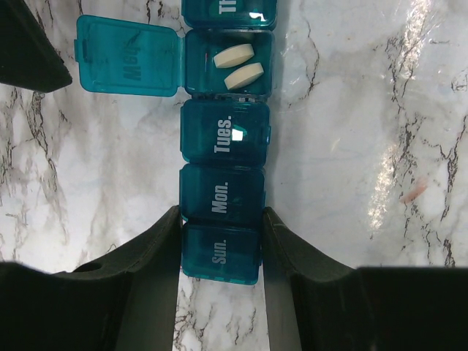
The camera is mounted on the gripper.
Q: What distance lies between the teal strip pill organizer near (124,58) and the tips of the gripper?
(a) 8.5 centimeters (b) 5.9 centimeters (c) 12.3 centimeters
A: a
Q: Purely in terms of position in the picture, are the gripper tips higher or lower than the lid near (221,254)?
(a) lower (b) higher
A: b
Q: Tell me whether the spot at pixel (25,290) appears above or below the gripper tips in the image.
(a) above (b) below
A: b
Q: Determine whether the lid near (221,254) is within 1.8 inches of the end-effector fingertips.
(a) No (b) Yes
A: b
